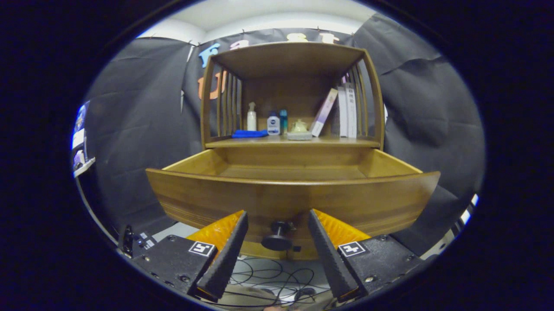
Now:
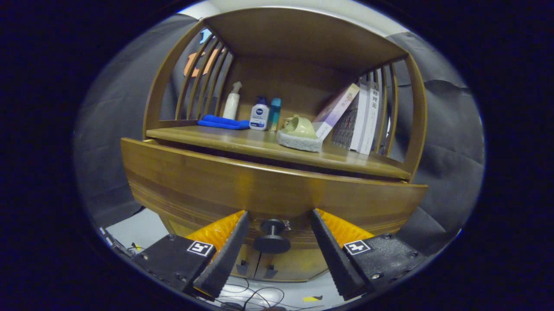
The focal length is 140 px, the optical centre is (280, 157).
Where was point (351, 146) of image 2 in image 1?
[341, 134]
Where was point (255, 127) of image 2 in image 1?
[272, 133]
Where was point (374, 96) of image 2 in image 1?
[350, 93]
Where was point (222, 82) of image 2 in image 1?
[240, 103]
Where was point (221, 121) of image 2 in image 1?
[248, 133]
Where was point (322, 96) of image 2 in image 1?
[315, 101]
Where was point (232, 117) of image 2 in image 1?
[254, 129]
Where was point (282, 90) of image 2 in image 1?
[285, 102]
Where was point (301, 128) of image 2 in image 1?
[298, 128]
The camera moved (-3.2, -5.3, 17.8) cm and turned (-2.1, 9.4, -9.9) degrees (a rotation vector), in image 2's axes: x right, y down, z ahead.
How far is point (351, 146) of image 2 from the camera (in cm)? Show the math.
Match in image 1: (341, 134)
Lens distortion: too large to triangulate
Depth ≈ 36.0 cm
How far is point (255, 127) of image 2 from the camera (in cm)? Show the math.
Match in image 1: (272, 133)
Lens distortion: small
With the camera's turn undone = (272, 133) rotated by (2.1, -9.4, 9.9) degrees = (253, 124)
Parallax in y = 124 − 127 = -3 px, too small to triangulate
Depth ≈ 47.0 cm
